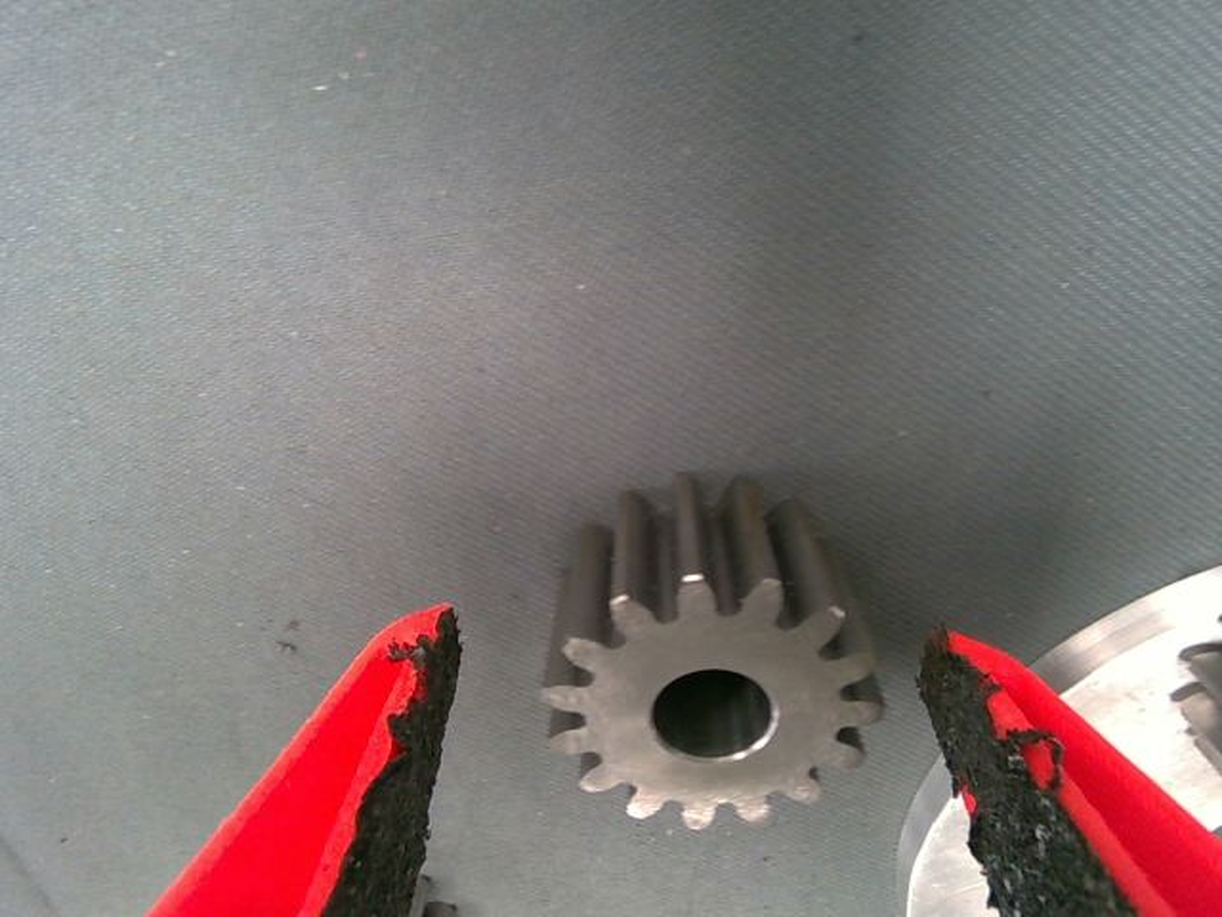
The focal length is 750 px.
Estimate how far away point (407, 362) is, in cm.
9.9
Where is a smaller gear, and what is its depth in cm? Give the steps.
Position in the image: (711, 696)
Endpoints: (678, 478), (730, 805)
Apparent span = √((730 - 678)² + (805 - 478)²) = 331 px
True span ≈ 4.5 cm
Depth = focal length · true span / apparent span = 750 · 4.5 / 331 = 10.2 cm
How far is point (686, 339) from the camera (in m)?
0.097
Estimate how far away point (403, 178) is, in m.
0.088
